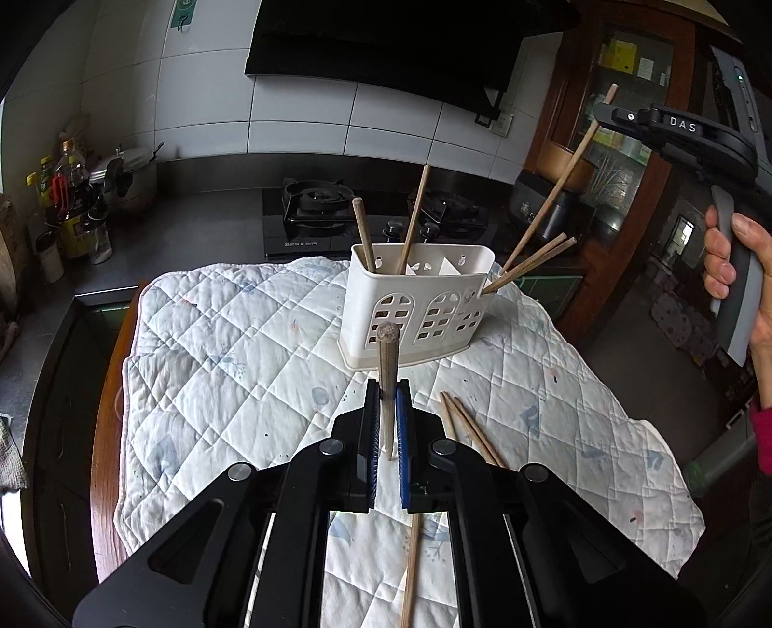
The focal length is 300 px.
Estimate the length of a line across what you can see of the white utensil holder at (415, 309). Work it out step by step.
Real size ≈ 15.7 cm
Edges: (415, 364), (417, 244)
Size in the image = sqrt((417 - 415)^2 + (364 - 244)^2) = 120 px
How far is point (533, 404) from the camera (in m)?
0.377
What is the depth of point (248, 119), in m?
0.707
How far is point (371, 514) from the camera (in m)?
0.232
